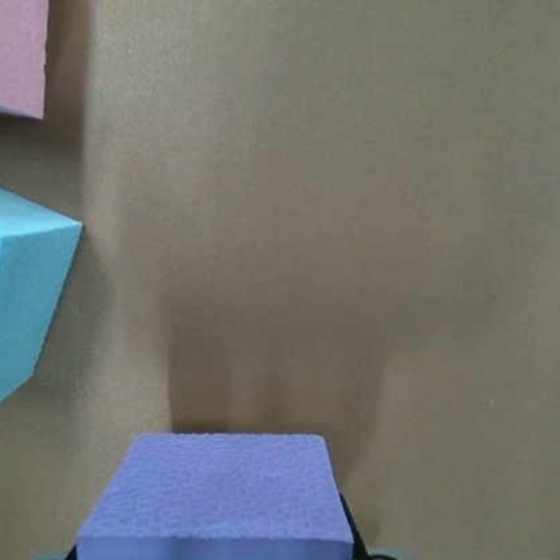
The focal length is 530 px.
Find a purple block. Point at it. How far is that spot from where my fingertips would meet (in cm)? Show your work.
Where the fingertips would meet: pixel (225, 517), depth ≈ 16.4 cm
Purple block: pixel (217, 540), depth ≈ 10.9 cm
Forward = object depth - fingertip depth = 10.9 - 16.4 = -5.5 cm
Right of the fingertips ≈ 0.2 cm
Down from the fingertips ≈ -1.5 cm
Total distance = √(forward² + right² + down²) = √((-5.5)² + 0.2² + (-1.5)²) = 5.7 cm
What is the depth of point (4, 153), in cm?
17.0
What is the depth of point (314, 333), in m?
0.188
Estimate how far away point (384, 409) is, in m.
0.195
